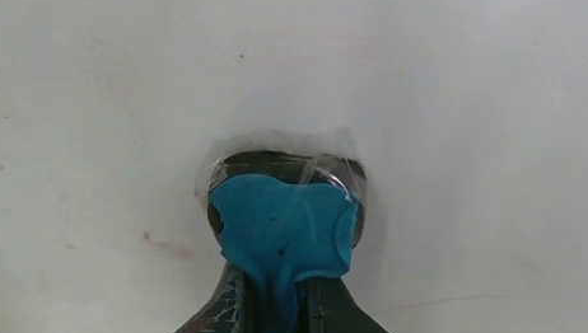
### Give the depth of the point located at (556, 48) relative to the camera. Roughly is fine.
11cm

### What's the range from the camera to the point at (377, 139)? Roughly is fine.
13cm

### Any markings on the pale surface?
Yes, it has a few small dark specks and some faint reddish smudges.

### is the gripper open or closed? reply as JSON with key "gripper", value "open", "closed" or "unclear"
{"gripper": "closed"}

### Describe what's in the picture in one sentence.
A dark, rounded object with clear plastic film or tape and a blue piece over it sits at the bottom centre, in front of a plain, pale, slightly smudged surface.

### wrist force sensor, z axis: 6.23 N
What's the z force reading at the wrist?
The wrist z force reads 6.23 N.

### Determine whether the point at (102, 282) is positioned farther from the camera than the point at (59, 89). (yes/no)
yes

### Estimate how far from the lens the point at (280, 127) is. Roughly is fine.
13cm

